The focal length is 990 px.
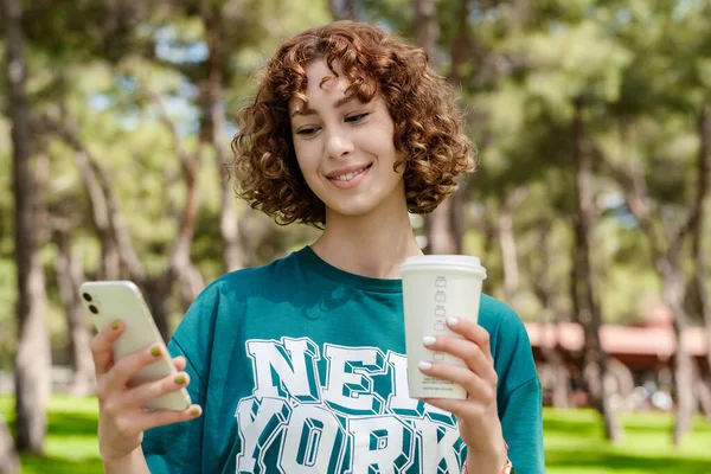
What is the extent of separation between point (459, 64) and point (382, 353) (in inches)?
532

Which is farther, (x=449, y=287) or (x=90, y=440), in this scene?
(x=90, y=440)

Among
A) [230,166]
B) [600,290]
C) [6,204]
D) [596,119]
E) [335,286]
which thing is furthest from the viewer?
[600,290]

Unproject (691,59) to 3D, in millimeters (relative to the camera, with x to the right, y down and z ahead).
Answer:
(5282, -2786, 15492)

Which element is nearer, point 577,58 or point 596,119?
point 577,58

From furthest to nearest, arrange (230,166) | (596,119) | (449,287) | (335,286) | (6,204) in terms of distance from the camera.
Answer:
(6,204), (596,119), (230,166), (335,286), (449,287)

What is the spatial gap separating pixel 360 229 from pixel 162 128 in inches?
943

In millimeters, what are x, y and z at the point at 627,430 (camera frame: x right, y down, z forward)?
(6461, 4603, 23406)

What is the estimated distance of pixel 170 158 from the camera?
26.4 meters

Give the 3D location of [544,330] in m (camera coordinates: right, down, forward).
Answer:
(6.24, 3.07, 32.53)

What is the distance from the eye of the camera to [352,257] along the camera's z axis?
2119mm

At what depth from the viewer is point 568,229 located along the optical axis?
113 ft

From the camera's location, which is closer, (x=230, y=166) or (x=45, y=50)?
(x=230, y=166)

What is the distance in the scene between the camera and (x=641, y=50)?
1673 cm

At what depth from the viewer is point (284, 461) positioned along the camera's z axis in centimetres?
187

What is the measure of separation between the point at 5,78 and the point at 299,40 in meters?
14.8

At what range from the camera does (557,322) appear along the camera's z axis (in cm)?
3216

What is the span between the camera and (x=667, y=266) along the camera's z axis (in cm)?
1980

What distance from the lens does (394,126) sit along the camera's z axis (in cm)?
215

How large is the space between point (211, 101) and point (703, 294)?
38.7ft

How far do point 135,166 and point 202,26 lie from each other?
32.7ft

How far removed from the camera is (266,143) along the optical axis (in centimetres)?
228

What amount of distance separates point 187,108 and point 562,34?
7653 mm
